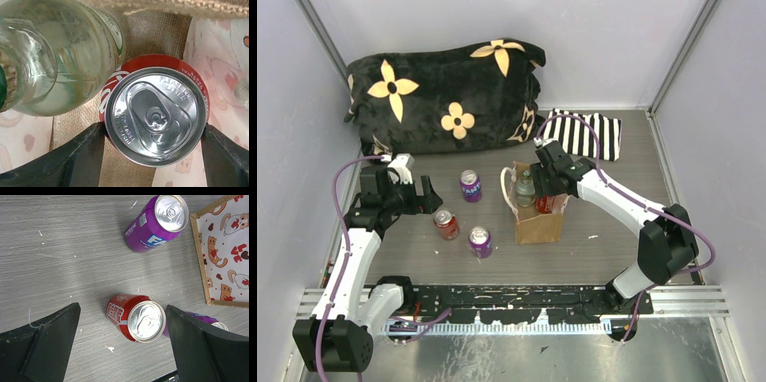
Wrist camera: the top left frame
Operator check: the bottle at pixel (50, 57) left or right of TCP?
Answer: left
